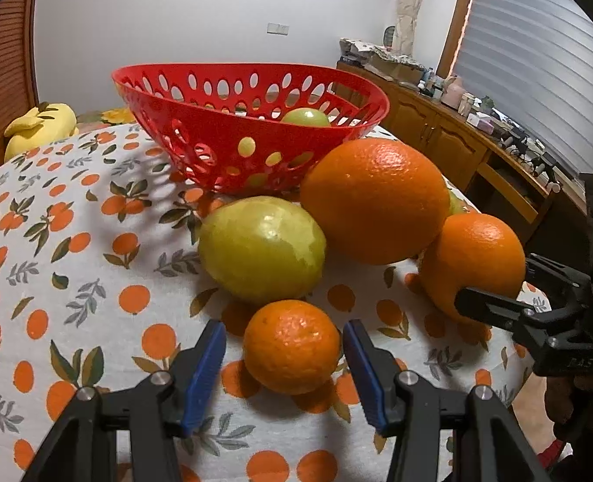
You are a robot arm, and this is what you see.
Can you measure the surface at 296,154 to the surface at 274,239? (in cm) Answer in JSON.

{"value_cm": 7.1}

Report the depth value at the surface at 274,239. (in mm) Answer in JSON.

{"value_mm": 123}

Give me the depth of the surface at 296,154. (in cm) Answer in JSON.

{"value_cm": 16.6}

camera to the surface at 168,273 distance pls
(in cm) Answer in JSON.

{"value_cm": 15.9}

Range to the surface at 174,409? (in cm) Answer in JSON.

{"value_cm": 6.3}

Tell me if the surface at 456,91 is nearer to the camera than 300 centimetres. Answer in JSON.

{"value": true}

